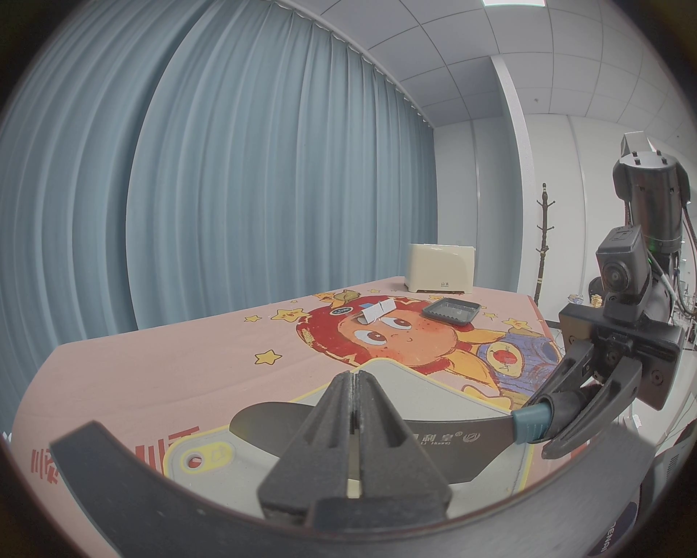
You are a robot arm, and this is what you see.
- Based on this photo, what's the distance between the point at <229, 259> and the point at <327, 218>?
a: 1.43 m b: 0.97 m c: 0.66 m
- c: 0.66 m
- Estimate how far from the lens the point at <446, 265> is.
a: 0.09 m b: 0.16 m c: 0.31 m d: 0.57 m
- d: 0.57 m
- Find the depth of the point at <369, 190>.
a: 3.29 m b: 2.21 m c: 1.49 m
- c: 1.49 m
